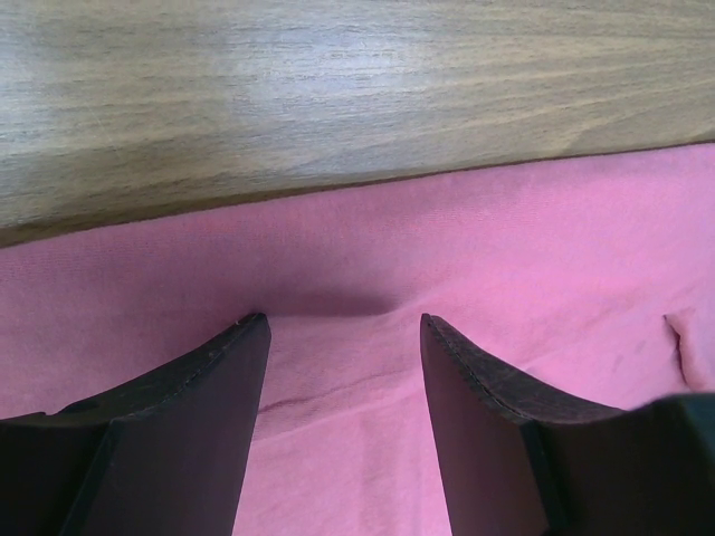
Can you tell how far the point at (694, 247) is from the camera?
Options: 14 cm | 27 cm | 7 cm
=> 27 cm
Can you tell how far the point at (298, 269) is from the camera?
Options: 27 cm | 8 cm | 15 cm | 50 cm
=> 15 cm
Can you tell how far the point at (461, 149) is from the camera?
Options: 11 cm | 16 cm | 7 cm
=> 16 cm
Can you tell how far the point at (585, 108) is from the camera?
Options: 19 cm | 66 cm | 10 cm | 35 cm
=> 19 cm
